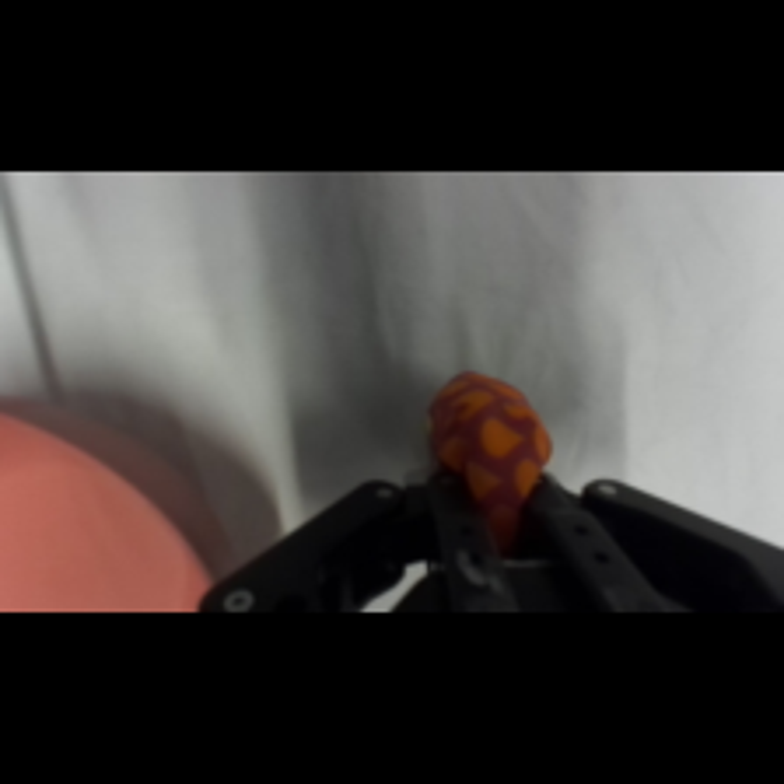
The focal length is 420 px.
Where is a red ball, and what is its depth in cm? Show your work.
Pixel: (491, 446)
Edge pixels: (459, 478), (537, 420)
Apparent size = sqrt((537 - 459)^2 + (478 - 420)^2) = 97 px
Physical size: about 2.8 cm
Distance = focal length * physical size / apparent size = 420 * 2.8 / 97 = 12.1 cm
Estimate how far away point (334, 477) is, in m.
0.169
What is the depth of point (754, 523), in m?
0.180
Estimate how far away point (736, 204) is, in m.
0.160
